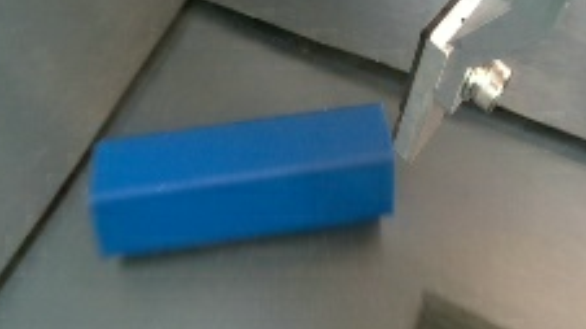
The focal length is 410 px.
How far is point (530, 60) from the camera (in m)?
0.251
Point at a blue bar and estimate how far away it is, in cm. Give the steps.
Pixel: (335, 167)
Opposite edges: (93, 202), (393, 159)
Apparent size = sqrt((393 - 93)^2 + (202 - 159)^2) = 303 px
Physical size: about 14.6 cm
Depth = focal length * physical size / apparent size = 410 * 14.6 / 303 = 19.8 cm
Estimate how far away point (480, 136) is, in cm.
26.0
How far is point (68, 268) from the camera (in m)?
0.223
